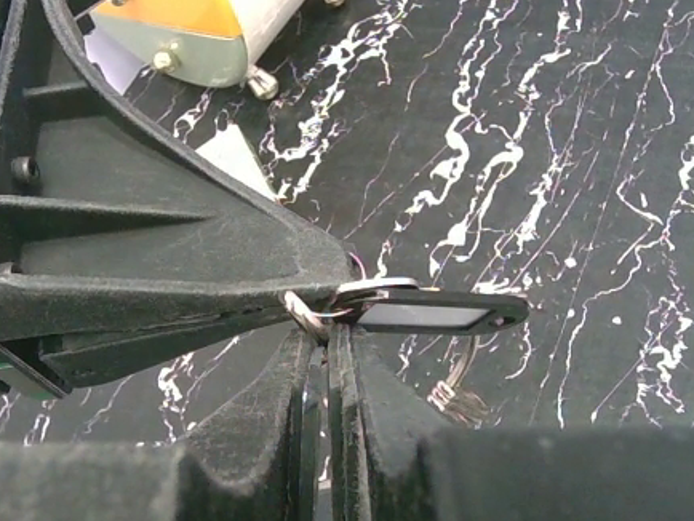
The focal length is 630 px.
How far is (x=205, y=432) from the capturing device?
84mm

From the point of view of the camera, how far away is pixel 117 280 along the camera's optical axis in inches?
5.37

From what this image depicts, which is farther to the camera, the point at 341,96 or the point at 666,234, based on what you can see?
the point at 341,96

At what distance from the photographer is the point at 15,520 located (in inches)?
1.20

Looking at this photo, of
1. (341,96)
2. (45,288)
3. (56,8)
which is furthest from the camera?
(341,96)

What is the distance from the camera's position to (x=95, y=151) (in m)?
0.16

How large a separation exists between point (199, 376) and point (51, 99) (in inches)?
13.19

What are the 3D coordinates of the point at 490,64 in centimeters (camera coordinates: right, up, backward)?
(11.8, 16.2, -51.9)

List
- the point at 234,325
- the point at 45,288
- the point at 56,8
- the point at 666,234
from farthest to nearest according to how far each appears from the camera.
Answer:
the point at 666,234 > the point at 56,8 > the point at 234,325 > the point at 45,288

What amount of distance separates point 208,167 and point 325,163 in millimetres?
379

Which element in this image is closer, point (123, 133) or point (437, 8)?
point (123, 133)

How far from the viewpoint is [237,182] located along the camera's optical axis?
0.15 m

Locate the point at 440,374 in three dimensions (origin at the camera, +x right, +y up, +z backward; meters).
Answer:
(0.059, -0.073, -0.401)

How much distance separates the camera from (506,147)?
47.2 cm

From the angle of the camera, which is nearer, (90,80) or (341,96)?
(90,80)

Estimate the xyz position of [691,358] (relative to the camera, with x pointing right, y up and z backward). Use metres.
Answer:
(0.195, -0.056, -0.355)

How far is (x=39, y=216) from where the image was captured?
0.452 feet

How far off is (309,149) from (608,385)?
1.004ft

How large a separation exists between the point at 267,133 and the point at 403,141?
0.437ft

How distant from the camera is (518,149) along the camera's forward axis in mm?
467

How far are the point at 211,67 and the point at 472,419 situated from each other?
0.39m

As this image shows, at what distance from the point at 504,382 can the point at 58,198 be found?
300mm

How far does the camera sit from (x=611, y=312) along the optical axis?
384 mm
